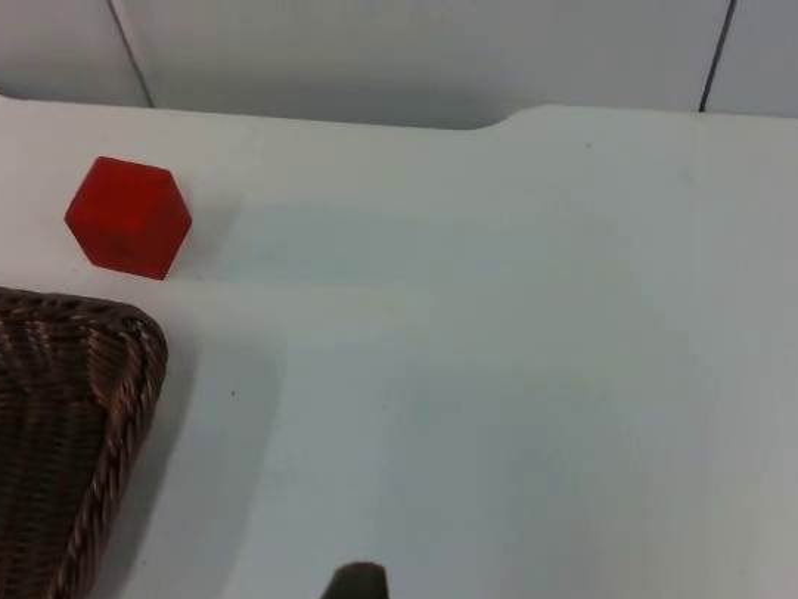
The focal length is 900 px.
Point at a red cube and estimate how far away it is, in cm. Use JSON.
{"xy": [129, 219], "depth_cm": 52.7}
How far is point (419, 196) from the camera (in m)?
0.589
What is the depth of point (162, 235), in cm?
55.2
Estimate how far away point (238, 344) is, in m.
0.539
